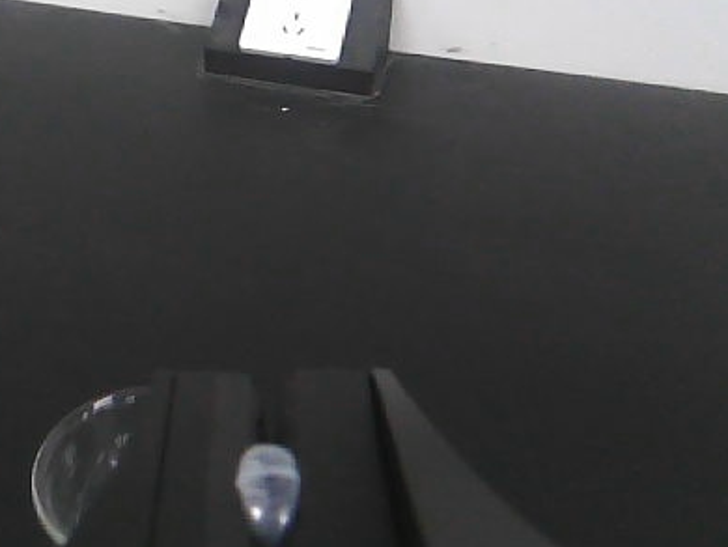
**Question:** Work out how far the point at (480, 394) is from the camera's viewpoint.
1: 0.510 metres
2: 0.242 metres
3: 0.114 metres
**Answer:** 1

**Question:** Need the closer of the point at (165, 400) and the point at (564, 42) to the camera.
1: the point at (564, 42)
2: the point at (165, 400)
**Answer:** 2

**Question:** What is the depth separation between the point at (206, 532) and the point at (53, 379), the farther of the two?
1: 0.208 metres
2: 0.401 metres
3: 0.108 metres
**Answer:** 2

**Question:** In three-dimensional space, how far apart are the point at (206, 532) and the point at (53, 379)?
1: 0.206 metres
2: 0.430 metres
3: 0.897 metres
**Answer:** 2

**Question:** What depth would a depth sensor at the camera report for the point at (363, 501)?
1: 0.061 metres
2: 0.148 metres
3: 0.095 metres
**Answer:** 3

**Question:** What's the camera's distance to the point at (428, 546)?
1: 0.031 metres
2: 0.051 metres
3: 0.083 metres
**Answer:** 3

